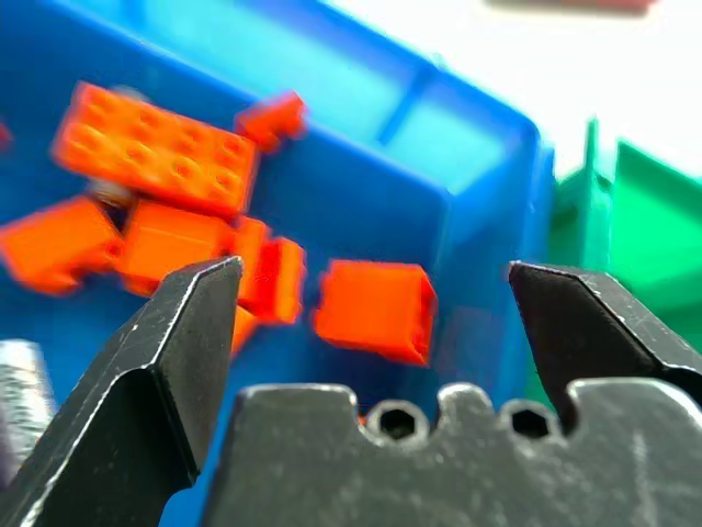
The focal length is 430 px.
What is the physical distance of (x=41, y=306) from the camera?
15.0cm

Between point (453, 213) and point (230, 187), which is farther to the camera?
point (453, 213)

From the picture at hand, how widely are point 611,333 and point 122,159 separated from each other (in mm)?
152

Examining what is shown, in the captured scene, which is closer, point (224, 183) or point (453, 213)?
point (224, 183)

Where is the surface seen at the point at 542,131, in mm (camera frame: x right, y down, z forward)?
(83, -56, 182)

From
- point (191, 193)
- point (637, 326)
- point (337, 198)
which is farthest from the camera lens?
point (337, 198)

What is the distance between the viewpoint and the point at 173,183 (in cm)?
15.5

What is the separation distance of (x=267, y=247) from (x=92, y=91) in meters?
0.083

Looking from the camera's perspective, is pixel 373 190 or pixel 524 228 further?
pixel 373 190

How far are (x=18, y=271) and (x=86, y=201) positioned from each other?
0.032 metres

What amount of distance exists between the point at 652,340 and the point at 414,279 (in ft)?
0.362

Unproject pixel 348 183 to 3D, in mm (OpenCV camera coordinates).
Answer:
(1, -39, 212)

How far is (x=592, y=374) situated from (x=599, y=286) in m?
0.015

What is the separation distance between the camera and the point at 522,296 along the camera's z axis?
9.6cm

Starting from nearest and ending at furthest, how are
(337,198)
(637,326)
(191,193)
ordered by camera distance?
1. (637,326)
2. (191,193)
3. (337,198)

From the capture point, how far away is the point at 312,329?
18.5cm

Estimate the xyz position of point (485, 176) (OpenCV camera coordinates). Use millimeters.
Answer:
(67, -42, 208)

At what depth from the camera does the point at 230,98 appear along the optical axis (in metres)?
0.197

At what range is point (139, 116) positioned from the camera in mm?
155

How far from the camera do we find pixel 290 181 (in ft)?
0.662

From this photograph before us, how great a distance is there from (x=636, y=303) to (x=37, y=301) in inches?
6.89

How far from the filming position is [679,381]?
0.189 ft

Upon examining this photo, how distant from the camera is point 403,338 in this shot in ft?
0.526
